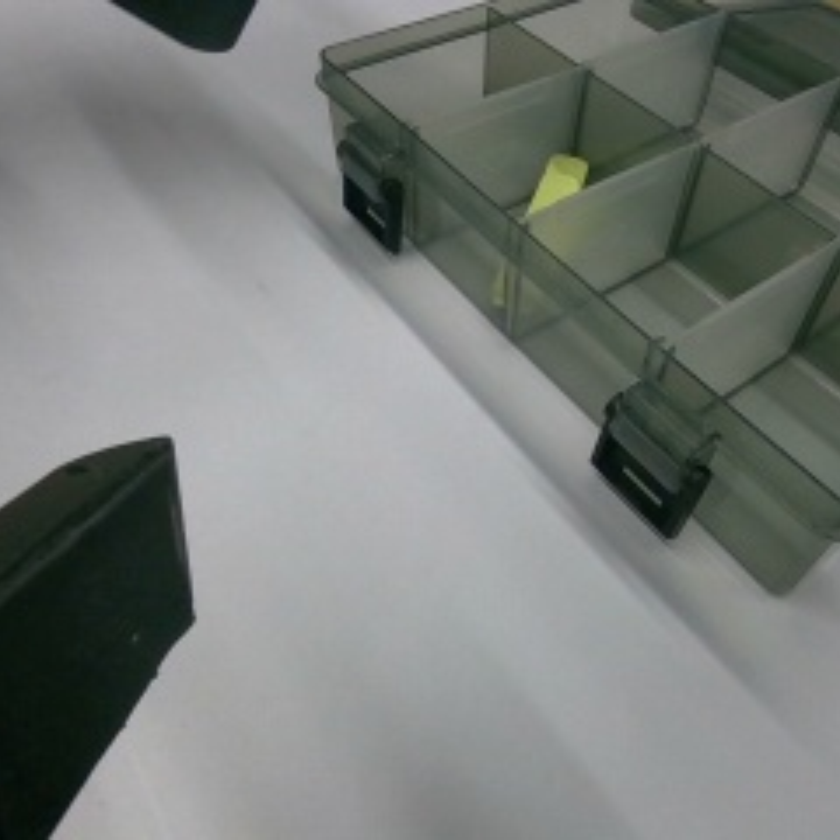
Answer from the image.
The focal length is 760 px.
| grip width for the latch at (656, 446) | 2.6 cm. |
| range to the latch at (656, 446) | 16.1 cm. |
